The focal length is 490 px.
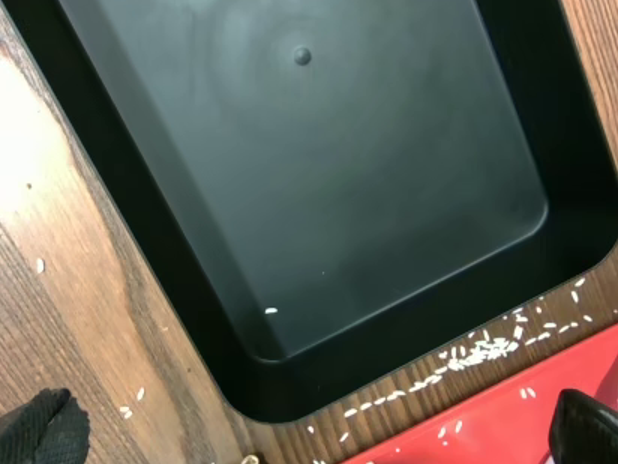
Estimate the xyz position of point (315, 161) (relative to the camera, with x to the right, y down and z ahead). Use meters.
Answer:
(0.003, -0.032, 0.224)

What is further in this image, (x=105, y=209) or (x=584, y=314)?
(x=584, y=314)

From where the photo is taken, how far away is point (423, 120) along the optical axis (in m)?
0.226

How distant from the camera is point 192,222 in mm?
221

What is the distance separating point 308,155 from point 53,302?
134 millimetres

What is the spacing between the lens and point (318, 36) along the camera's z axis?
21.6 centimetres

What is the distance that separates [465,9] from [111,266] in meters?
0.199

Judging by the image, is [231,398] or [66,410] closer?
[66,410]

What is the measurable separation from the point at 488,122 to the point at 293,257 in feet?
0.368

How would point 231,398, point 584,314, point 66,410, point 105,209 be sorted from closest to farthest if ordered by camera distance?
point 66,410 → point 231,398 → point 105,209 → point 584,314

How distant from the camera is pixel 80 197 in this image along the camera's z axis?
8.56 inches

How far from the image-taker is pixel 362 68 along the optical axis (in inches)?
8.65

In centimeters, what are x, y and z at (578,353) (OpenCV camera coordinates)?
(14.4, 6.5, 25.4)

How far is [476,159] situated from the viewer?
232 millimetres

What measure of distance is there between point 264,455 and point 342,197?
0.447ft

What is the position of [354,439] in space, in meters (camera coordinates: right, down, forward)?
(0.024, 0.108, 0.249)

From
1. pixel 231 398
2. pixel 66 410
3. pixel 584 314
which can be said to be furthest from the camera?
pixel 584 314

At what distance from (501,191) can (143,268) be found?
0.174 meters

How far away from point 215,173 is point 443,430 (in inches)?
6.89

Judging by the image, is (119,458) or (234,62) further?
(119,458)

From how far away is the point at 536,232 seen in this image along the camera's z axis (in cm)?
23.9

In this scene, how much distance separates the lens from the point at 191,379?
235 mm

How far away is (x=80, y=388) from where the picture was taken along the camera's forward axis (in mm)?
229
